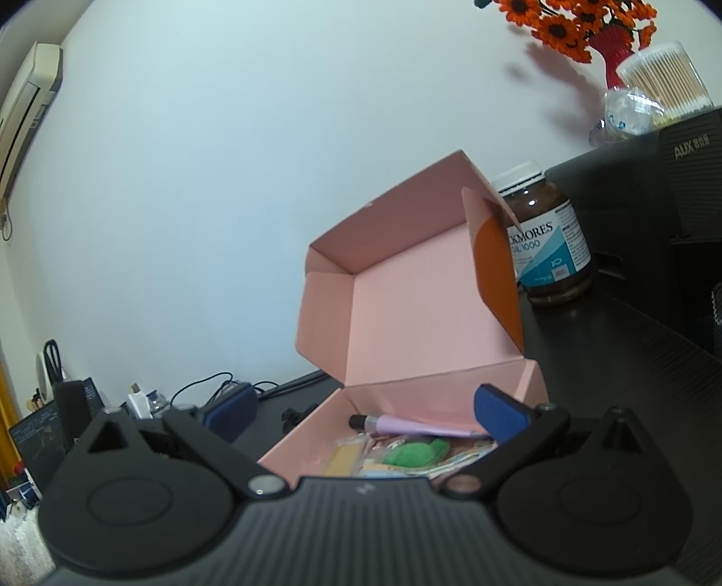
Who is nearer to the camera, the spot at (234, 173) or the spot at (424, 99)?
The spot at (424, 99)

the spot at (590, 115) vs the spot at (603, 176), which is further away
The spot at (590, 115)

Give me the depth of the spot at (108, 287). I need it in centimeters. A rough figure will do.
Approx. 75 cm

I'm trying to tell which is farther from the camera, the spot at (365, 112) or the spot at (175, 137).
The spot at (175, 137)

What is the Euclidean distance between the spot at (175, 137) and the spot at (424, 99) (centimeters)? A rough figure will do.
Approx. 54 cm

